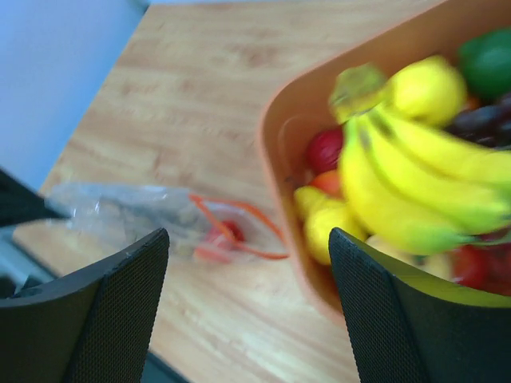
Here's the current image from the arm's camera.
is the orange bin at pixel (297, 113) farther from the camera than the banana at pixel (412, 227) or closer? one word please farther
in the frame, does the banana at pixel (412, 227) sit left or right of the orange bin at pixel (297, 113)? right
Down or up: in the picture, where is the orange bin at pixel (297, 113) compared with the banana at pixel (412, 227)? up
